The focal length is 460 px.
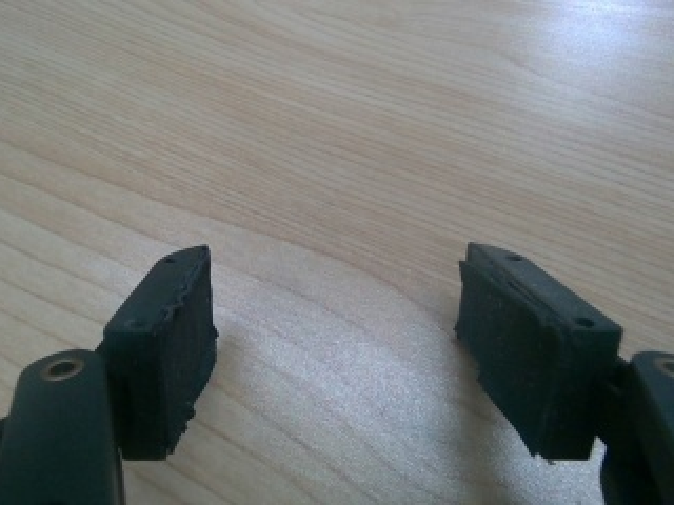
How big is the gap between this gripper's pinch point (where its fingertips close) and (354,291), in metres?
0.008

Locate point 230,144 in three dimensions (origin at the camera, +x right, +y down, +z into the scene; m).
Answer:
(-0.035, -0.035, 0.146)

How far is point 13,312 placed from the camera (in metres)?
0.114

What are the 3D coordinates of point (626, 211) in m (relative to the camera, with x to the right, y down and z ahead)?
(0.080, -0.011, 0.133)

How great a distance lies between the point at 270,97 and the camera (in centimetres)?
15.8

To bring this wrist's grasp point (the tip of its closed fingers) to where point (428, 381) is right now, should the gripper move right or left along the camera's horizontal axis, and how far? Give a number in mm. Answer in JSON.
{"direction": "right", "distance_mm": 22}

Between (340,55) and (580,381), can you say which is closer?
(580,381)

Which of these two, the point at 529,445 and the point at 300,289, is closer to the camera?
the point at 529,445

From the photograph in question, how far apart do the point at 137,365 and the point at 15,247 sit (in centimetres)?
9.1

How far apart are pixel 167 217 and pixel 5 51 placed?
0.120m

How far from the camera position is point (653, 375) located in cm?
6.6

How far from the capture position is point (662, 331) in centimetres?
11.5

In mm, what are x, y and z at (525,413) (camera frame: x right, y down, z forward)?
(30, 26, 77)

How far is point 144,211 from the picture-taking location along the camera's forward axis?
0.132 meters

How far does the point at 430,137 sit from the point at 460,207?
28 millimetres

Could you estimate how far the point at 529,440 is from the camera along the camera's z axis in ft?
0.249

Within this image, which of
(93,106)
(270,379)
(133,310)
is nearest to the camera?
(133,310)

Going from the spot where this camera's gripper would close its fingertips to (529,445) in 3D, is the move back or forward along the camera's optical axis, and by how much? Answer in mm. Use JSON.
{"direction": "back", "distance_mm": 37}

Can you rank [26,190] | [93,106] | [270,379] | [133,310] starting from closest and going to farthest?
[133,310] → [270,379] → [26,190] → [93,106]

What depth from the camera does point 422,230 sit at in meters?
0.129

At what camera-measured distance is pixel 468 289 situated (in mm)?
93

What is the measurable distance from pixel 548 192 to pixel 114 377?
0.403 feet

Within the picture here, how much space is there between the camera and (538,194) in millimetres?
136

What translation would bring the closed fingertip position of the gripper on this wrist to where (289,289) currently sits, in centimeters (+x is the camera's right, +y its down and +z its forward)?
(-1.2, 0.1, 0.6)

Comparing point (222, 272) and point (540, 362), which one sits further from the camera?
point (222, 272)

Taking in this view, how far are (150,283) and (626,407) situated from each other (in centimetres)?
7.5

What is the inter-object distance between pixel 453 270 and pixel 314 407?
0.050 meters
